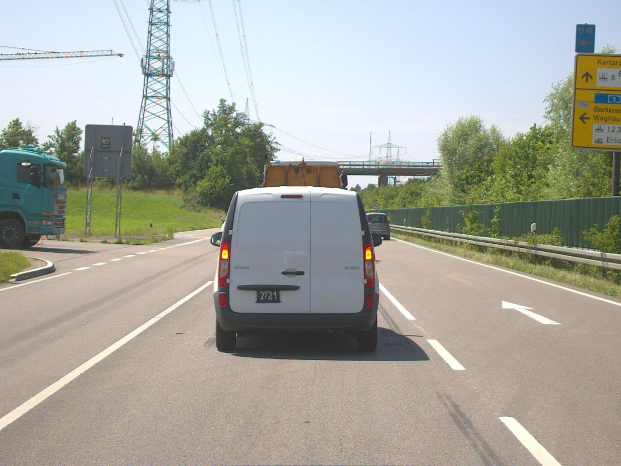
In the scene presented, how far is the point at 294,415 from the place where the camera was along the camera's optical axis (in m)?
9.93

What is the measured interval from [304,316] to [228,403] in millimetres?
3062

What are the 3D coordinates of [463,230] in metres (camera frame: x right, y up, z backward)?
(7.15, 0.11, -62.25)

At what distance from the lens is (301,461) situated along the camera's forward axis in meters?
8.18

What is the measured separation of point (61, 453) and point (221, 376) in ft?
12.9

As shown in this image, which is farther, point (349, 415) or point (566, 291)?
point (566, 291)

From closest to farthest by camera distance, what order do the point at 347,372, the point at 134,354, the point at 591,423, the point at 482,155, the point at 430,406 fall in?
the point at 591,423, the point at 430,406, the point at 347,372, the point at 134,354, the point at 482,155

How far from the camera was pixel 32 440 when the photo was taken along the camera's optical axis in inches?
344

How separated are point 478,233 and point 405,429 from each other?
43541mm

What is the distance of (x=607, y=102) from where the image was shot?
34.9 metres

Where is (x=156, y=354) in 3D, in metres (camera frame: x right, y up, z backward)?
(-1.61, -1.26, -13.95)

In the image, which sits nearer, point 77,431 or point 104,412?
point 77,431

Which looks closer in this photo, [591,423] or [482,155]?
[591,423]

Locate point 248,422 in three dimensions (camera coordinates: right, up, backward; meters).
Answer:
(-0.45, -1.36, -9.65)

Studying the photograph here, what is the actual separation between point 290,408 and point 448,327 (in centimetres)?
770

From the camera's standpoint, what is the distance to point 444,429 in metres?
9.29

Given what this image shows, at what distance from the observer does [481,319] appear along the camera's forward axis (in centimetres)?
1914

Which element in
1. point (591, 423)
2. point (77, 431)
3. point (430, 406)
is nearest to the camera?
point (77, 431)

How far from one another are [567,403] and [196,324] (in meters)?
7.99

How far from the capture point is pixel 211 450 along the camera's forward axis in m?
8.42

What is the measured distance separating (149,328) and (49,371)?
4601mm

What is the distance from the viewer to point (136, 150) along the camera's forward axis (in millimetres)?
64850

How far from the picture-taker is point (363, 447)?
8.58 metres
